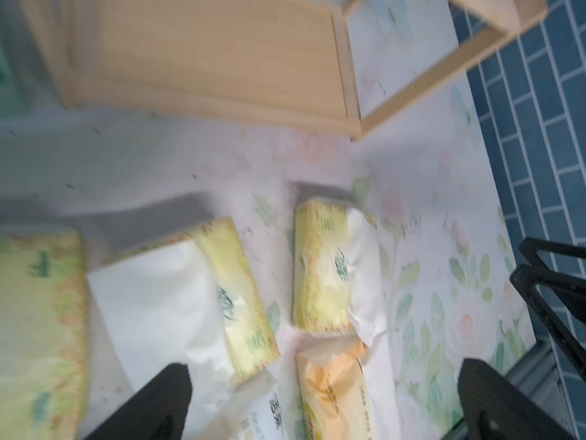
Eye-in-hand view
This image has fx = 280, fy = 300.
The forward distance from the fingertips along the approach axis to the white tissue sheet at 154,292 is 3.4 inches.
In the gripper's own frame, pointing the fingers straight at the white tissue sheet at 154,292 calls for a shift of 4.6 inches to the left and 2.0 inches down.
